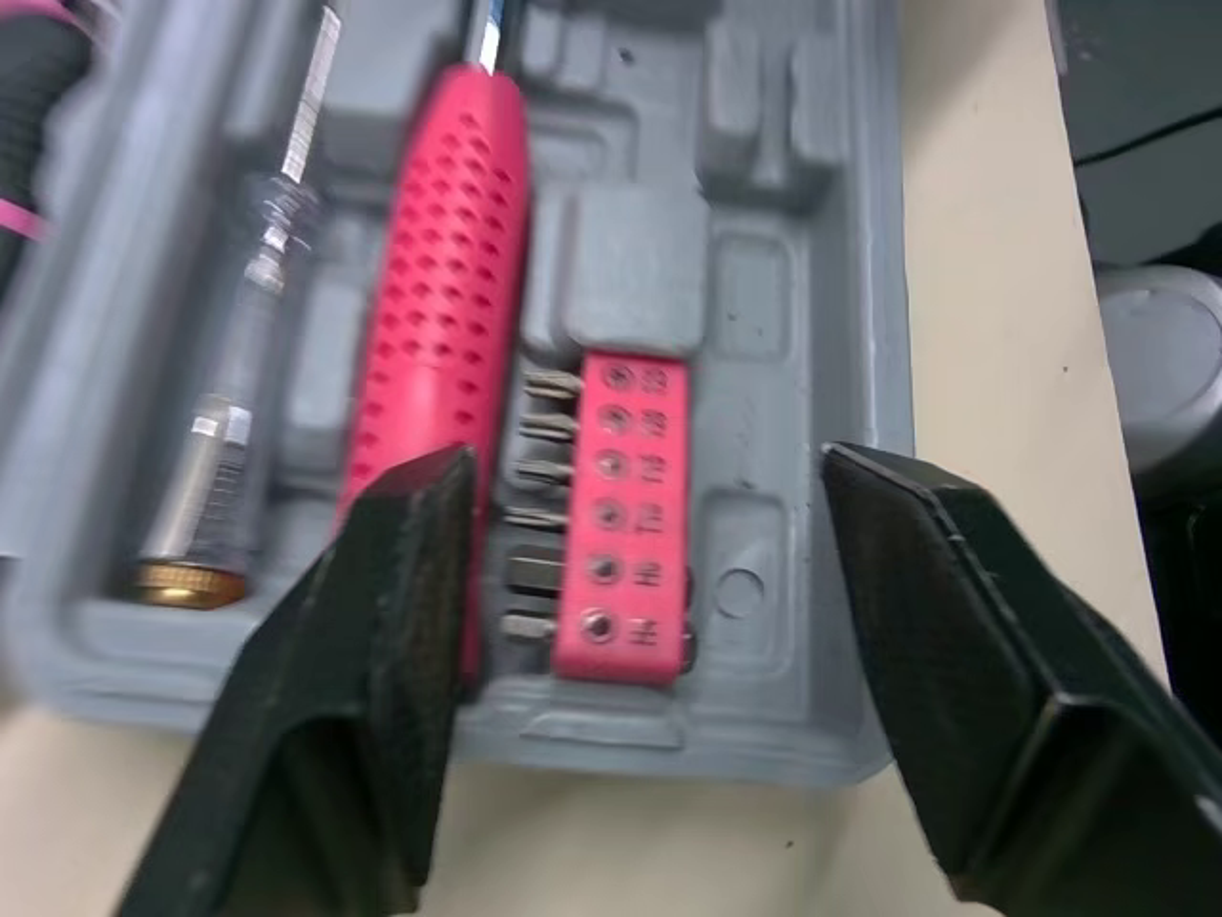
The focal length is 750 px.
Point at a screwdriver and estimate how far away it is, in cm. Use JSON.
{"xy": [443, 323], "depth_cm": 11.5}
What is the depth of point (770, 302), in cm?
13.2
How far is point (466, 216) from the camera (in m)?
0.120
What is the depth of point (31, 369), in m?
0.107
